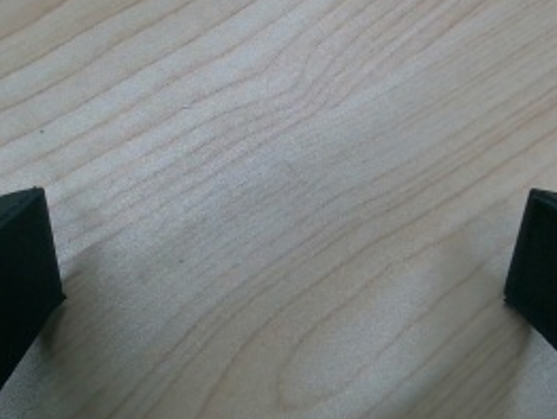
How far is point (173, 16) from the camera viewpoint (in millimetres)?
126

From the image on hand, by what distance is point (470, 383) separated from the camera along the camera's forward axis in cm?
9.4

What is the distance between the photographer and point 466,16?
131mm

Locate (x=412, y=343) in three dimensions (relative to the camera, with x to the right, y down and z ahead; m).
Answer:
(0.028, 0.028, 0.097)

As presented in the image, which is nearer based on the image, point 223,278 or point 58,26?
point 223,278

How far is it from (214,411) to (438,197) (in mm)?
68

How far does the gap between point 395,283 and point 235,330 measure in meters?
0.04

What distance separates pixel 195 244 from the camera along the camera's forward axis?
0.10 metres

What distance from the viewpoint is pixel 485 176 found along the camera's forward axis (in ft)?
0.37

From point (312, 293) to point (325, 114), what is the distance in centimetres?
4.5

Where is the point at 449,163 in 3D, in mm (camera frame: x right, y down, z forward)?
(40, -11, 112)

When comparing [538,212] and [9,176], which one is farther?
[9,176]

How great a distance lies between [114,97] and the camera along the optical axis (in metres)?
0.12

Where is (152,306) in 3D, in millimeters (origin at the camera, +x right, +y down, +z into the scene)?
(-27, 21, 96)

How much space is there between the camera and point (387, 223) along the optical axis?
0.348 feet

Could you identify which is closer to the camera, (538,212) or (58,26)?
(538,212)

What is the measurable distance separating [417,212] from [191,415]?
0.07m

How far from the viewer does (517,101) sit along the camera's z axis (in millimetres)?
120

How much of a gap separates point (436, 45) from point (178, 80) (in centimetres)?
6.9

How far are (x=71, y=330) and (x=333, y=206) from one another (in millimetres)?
63

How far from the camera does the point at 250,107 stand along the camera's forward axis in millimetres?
116
